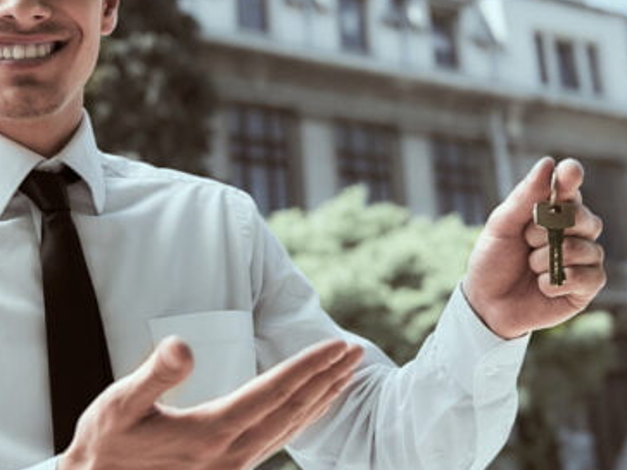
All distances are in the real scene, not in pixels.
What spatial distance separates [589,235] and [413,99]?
21048mm

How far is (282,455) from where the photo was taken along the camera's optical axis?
14.2 metres

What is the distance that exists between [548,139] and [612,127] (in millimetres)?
1897

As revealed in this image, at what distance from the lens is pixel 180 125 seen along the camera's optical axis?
16.3 meters

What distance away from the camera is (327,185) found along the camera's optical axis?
2076 centimetres

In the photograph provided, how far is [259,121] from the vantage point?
2064 centimetres

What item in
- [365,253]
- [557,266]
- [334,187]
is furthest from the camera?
[334,187]

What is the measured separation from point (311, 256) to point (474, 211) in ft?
29.6

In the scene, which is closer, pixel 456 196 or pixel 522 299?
pixel 522 299

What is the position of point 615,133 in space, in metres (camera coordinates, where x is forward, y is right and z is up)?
(24.58, 6.71, 2.24)

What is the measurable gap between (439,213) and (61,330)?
20.6 metres

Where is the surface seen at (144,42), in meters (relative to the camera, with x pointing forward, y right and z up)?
(16.41, -2.50, 2.85)

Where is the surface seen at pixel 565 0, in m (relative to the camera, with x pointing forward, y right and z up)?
(25.30, 5.78, 5.36)

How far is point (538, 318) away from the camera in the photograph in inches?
62.9

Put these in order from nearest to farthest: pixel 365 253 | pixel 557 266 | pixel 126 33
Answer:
pixel 557 266
pixel 365 253
pixel 126 33

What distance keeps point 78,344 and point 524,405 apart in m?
13.5

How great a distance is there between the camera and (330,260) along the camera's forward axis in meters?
13.9

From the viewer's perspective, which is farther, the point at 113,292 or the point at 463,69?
the point at 463,69

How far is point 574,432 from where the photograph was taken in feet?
68.6

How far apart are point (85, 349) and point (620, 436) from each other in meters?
22.4

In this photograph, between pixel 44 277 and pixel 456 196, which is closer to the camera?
pixel 44 277

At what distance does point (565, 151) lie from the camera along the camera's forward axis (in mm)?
23648

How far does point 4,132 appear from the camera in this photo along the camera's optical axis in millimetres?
1692
